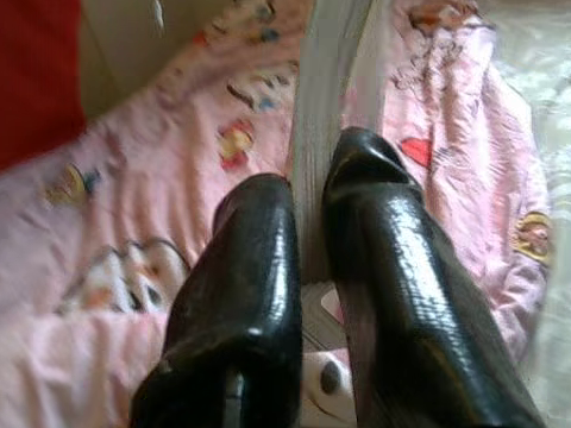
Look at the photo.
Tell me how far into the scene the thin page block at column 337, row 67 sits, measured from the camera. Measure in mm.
83
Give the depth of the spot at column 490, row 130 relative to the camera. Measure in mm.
663
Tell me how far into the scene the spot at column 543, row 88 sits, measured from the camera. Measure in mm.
778
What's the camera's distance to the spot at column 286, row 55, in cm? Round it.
95
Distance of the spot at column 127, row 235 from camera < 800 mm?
Yes
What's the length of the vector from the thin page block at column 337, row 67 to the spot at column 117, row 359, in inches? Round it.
15
